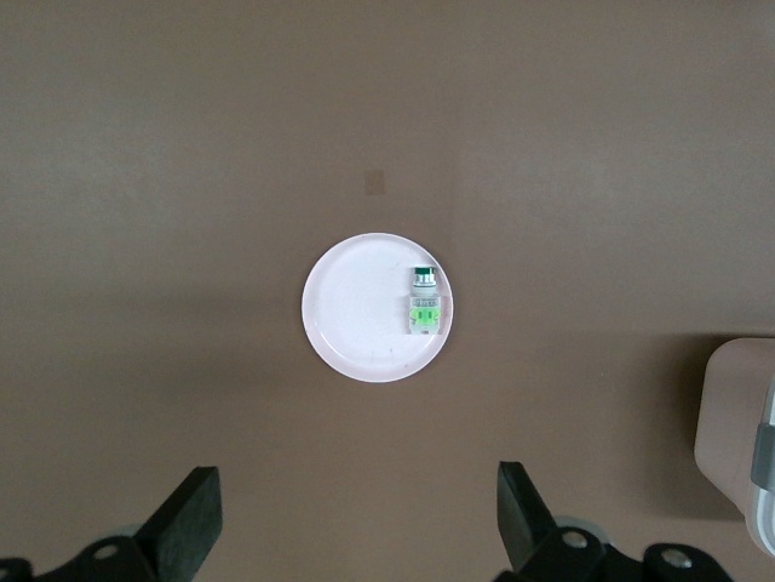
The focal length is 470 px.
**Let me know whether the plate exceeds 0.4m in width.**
no

